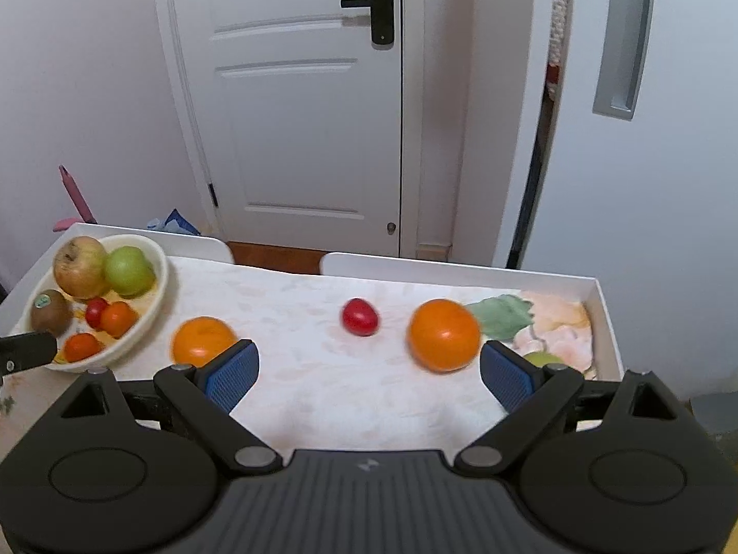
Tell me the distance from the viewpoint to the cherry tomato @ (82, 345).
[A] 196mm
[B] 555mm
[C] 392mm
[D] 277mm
D

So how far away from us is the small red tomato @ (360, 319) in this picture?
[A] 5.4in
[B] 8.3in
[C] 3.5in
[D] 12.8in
D

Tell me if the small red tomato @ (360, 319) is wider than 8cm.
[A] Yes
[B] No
B

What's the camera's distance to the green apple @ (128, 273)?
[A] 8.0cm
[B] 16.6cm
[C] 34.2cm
C

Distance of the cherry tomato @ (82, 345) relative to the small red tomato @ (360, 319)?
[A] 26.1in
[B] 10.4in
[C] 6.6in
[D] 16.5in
B

